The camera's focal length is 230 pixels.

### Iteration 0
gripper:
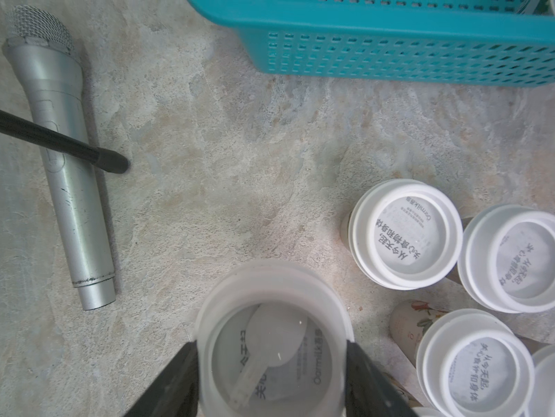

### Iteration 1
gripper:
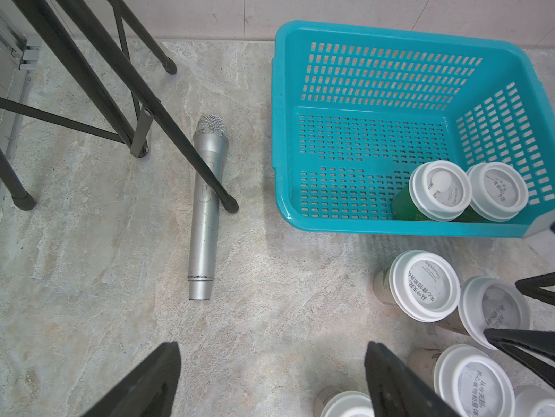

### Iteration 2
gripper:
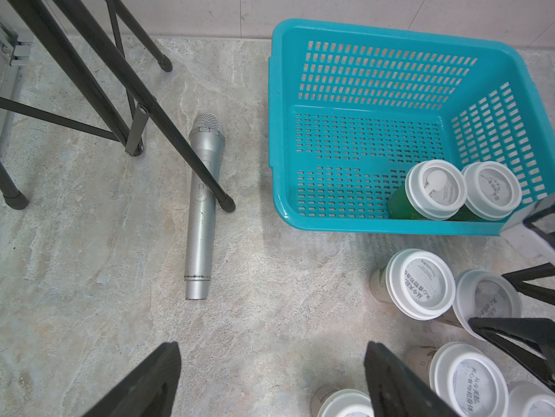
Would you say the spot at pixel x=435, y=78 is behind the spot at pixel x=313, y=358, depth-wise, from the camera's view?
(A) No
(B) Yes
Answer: (B)
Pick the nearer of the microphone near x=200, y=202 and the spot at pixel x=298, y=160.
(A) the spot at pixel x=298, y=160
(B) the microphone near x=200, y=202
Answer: (B)
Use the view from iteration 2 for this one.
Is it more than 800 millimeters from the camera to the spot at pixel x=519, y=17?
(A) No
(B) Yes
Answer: (A)
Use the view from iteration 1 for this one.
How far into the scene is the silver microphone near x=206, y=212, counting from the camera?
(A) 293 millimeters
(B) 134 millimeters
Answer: (A)
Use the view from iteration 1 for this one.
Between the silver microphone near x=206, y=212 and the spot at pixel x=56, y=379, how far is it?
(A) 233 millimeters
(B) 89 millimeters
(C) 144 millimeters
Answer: (A)
